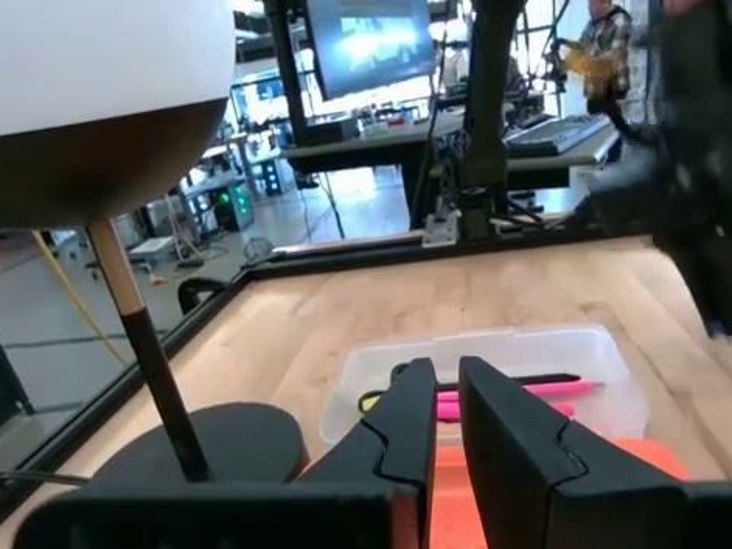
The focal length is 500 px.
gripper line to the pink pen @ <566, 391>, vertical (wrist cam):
Down 5.9 in
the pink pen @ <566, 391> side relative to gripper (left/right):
Right
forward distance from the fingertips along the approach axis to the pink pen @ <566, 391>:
9.3 in
